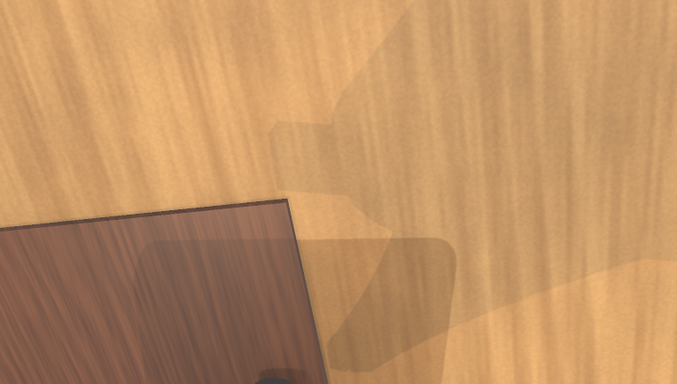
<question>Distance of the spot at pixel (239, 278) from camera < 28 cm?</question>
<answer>Yep</answer>
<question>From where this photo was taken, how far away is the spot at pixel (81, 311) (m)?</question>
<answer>The camera is 0.150 m from the spot at pixel (81, 311).</answer>
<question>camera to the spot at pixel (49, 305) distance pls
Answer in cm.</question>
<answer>Its depth is about 15.0 cm.</answer>
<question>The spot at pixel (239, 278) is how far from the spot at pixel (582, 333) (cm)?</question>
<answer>The distance is about 7.8 cm.</answer>
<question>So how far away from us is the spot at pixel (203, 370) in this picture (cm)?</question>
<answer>Depth: 15.4 cm.</answer>
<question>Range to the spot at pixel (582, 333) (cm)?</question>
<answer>I'd estimate 14.1 cm.</answer>
